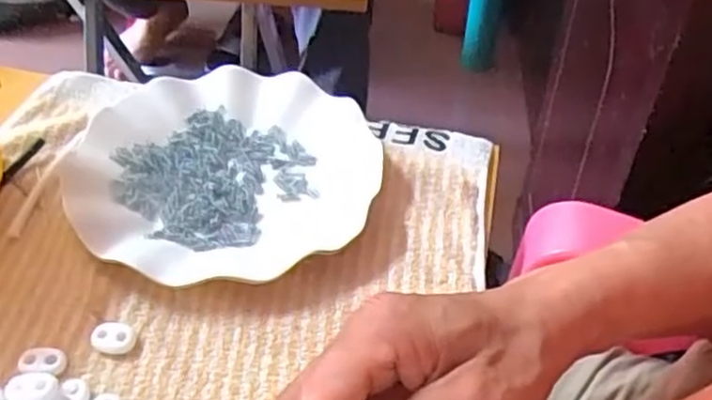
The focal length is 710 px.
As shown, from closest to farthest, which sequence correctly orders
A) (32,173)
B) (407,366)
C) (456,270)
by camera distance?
1. (407,366)
2. (456,270)
3. (32,173)

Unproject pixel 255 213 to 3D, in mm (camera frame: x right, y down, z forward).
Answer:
(-60, 8, 420)

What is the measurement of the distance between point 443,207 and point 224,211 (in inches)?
5.22

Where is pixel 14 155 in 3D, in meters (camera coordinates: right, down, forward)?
(-0.222, -0.029, 0.461)

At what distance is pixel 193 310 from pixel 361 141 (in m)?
0.15

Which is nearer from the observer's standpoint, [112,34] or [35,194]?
[35,194]

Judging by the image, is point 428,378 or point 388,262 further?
point 388,262

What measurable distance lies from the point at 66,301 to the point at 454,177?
0.781 feet

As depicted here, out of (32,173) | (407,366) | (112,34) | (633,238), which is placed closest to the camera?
(407,366)

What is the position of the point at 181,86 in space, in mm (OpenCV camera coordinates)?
(-118, -77, 481)

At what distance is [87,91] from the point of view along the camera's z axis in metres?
0.51

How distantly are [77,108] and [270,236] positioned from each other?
186 mm

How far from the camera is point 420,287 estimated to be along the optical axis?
1.287 feet

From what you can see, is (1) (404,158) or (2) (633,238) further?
(1) (404,158)

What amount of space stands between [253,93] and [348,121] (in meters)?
0.07

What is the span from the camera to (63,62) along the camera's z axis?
1.47 m

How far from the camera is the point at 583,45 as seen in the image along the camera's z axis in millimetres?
792

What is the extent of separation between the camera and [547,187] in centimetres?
95.8

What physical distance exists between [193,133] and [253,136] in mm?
38

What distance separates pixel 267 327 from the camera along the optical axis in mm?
364

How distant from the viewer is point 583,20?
76.7 centimetres

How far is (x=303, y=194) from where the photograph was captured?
1.424ft

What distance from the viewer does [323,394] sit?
26.5 centimetres
